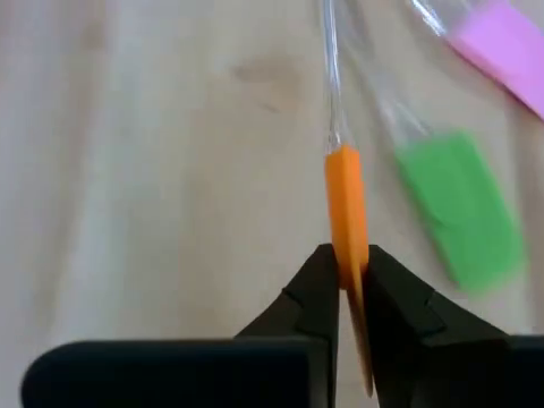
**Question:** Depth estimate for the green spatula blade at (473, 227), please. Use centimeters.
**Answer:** Its depth is about 14.3cm.

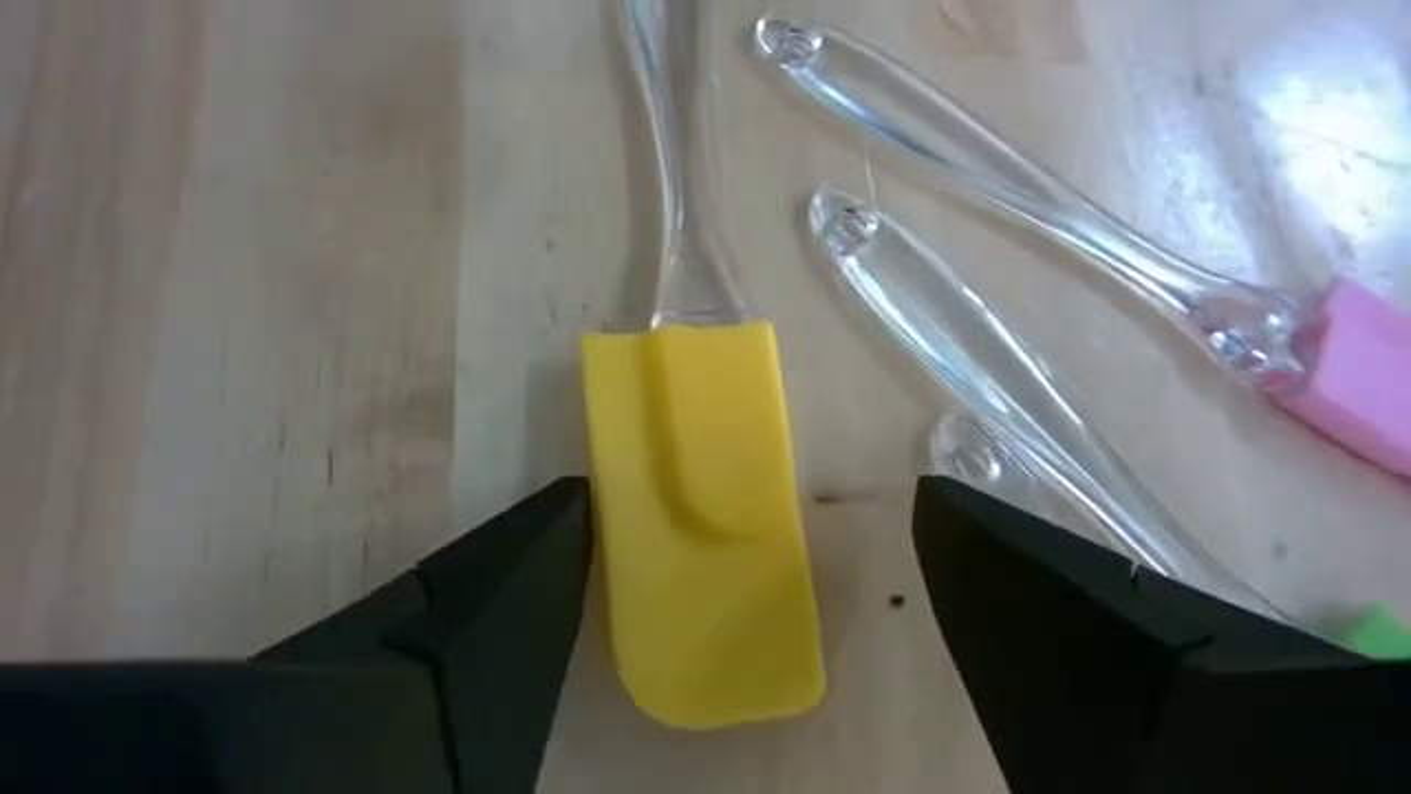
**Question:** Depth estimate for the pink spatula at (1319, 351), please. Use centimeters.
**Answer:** Its depth is about 12.8cm.

